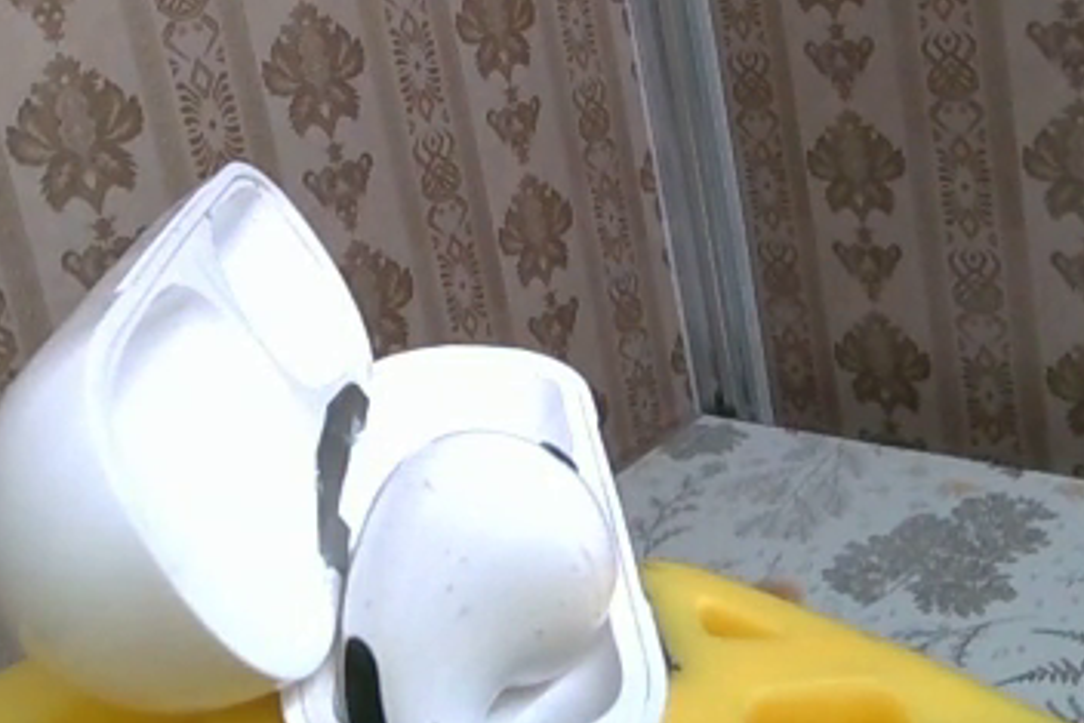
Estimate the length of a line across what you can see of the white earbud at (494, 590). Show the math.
True size ≈ 1.6 cm
Edge pixels: (346, 590), (614, 590)
Apparent size = 614 - 346 = 268 px
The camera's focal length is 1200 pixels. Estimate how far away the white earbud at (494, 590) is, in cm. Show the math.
Distance = focal length · true size / apparent size = 1200 · 1.6 / 268 = 7.2 cm
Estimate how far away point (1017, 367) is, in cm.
72.4
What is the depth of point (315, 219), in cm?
65.0
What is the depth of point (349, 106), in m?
0.664
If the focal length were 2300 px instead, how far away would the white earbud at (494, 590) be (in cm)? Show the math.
Distance = focal length · true size / apparent size = 2300 · 1.6 / 268 = 13.7 cm
